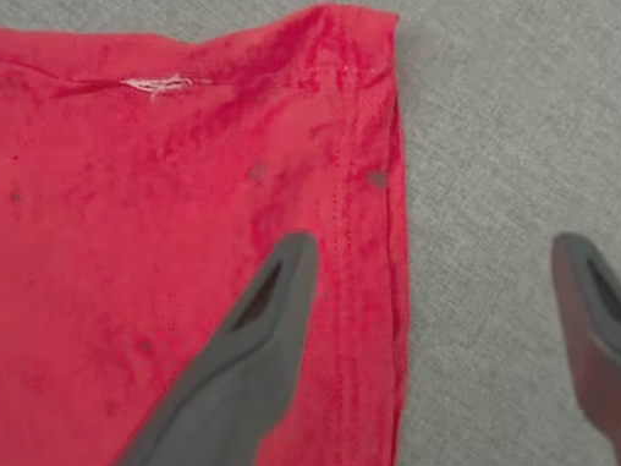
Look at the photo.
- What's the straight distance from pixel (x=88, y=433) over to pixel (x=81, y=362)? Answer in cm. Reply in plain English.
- approx 2.1cm
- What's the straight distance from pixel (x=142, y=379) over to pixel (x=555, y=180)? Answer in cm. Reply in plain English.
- approx 15.0cm
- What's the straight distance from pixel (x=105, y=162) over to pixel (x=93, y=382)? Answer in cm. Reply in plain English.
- approx 6.8cm
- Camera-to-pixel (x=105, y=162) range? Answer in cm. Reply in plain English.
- Roughly 20.1cm.
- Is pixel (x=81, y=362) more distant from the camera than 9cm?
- yep
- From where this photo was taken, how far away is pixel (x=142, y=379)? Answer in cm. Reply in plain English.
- Maybe 19.3cm.
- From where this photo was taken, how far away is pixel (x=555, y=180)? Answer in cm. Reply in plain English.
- Somewhere near 20.0cm.
